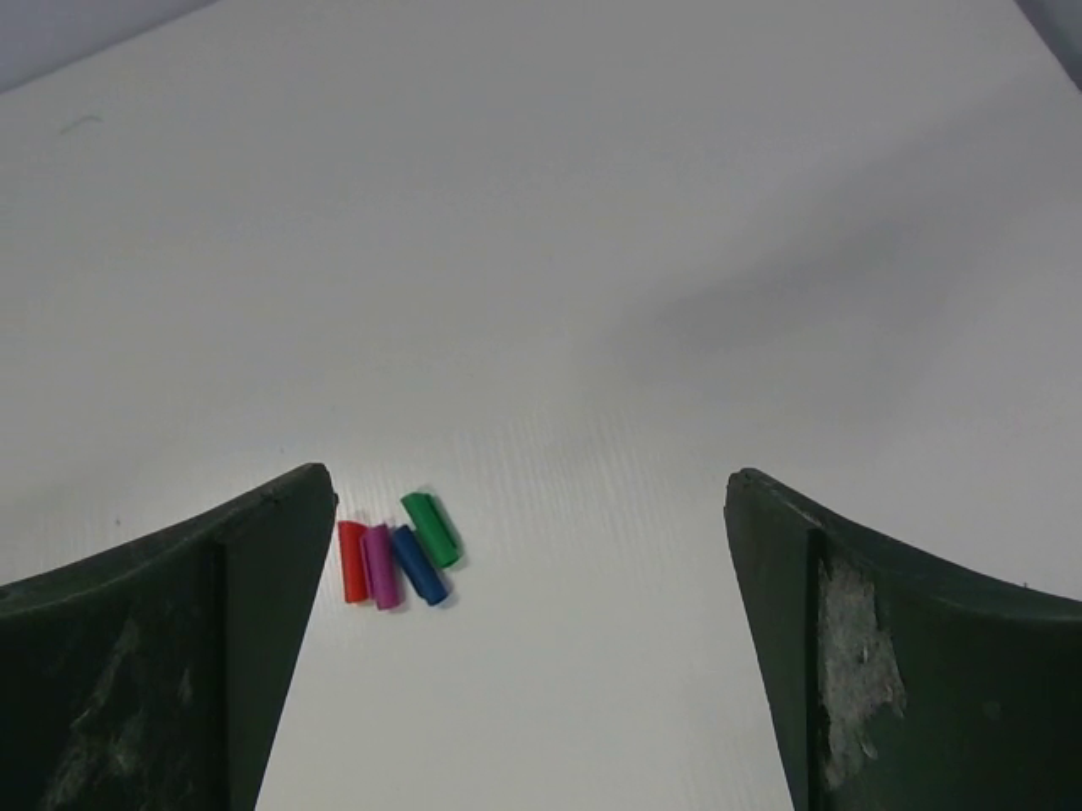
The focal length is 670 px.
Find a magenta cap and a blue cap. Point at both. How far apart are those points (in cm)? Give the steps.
Magenta cap: pixel (377, 539), depth ≈ 33.5 cm
Blue cap: pixel (426, 582), depth ≈ 32.4 cm
Offset across the image ≈ 3.2 cm
Depth offset = 33.5 - 32.4 = 1.1 cm
Total distance = √(offset across the image² + depth offset²) = √(3.2² + 1.1²) = 3.4 cm
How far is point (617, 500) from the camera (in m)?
0.323
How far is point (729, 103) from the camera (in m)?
0.378
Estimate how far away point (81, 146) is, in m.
0.488
